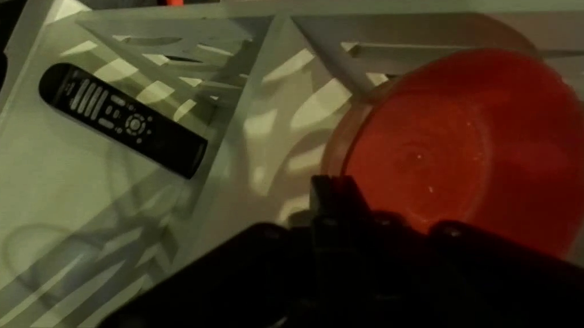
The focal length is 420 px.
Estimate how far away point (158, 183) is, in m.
0.577
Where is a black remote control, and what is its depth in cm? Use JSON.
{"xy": [75, 93], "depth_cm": 44.3}
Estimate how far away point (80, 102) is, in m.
0.449
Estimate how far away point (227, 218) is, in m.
0.252
